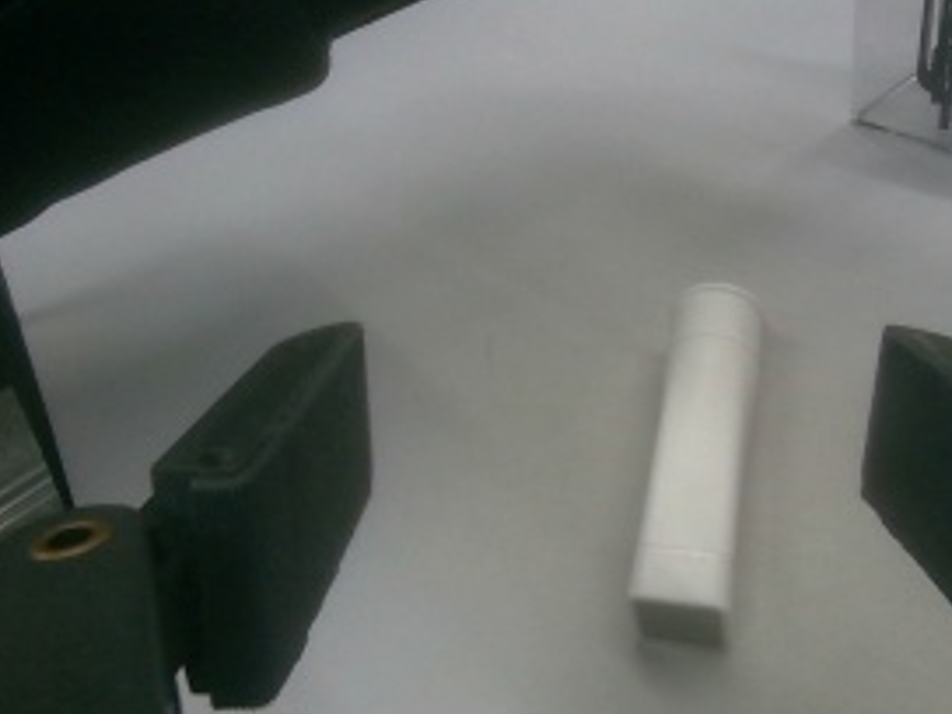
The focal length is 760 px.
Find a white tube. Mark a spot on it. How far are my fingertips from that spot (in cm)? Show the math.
Where the fingertips would meet: pixel (608, 363), depth ≈ 11.2 cm
White tube: pixel (687, 544), depth ≈ 15.2 cm
Ahead = object depth - fingertip depth = 15.2 - 11.2 = 4.0 cm
Right of the fingertips ≈ 1.9 cm
Down from the fingertips ≈ 3.9 cm
Total distance = √(ahead² + right² + down²) = √(4.0² + 1.9² + 3.9²) = 5.9 cm
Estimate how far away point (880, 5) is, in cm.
25.9
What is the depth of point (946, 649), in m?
0.147
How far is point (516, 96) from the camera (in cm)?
37.3
